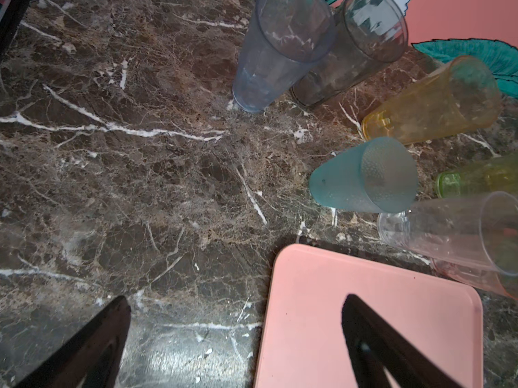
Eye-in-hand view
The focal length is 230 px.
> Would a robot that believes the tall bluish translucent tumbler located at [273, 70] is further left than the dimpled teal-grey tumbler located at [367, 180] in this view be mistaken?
no
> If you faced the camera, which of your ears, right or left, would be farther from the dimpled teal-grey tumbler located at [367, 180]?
right
